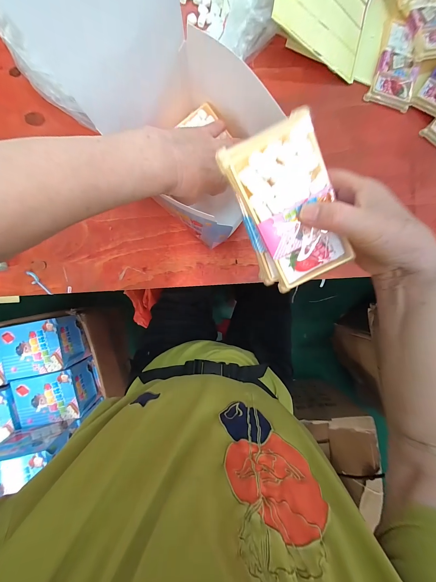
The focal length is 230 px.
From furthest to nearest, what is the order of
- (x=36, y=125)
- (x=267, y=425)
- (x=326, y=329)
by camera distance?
(x=326, y=329) > (x=36, y=125) > (x=267, y=425)

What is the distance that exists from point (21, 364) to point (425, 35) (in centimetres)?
109.4

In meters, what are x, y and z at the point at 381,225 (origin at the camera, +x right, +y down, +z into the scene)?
(0.130, -0.052, 0.186)

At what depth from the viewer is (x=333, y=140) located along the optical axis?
41.1 centimetres

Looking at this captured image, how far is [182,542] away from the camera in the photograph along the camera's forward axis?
0.152 meters

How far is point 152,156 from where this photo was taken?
0.683ft

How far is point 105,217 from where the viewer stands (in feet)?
1.274

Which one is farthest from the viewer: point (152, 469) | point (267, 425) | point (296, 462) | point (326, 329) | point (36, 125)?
point (326, 329)

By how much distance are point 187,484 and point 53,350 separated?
24.13 inches

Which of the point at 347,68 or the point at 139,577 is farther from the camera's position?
the point at 347,68

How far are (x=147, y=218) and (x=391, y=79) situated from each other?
0.472 m

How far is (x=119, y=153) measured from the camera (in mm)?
195

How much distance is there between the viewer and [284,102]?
0.404 m

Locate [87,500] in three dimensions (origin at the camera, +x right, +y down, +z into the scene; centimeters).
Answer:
(-8.8, 14.2, 15.9)

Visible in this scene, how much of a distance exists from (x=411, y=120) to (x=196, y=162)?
1.422ft

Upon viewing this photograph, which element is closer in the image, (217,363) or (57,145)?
(57,145)

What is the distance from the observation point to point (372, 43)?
0.402 meters

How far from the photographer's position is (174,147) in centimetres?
22.6

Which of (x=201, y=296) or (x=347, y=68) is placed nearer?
(x=347, y=68)

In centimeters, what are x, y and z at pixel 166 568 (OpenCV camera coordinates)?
(-3.0, 16.4, 13.8)

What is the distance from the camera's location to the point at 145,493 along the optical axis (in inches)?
6.85

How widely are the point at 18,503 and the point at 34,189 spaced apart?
20.0 cm

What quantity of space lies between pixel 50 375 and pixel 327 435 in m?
1.196
